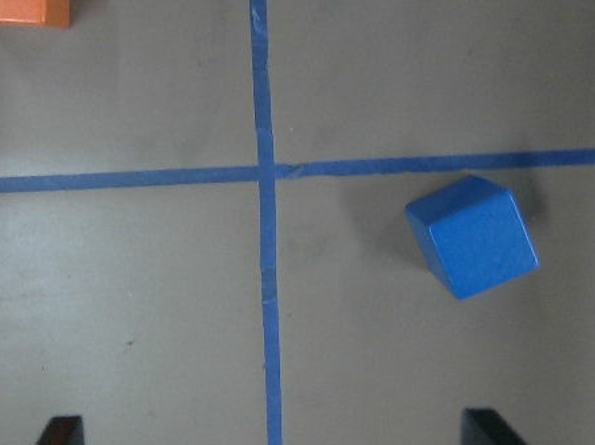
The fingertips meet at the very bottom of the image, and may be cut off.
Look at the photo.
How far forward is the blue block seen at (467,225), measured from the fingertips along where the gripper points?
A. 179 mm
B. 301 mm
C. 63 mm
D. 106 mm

A

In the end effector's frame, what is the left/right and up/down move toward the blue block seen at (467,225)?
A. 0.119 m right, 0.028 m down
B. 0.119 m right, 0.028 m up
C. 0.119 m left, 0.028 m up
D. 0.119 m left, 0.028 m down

B

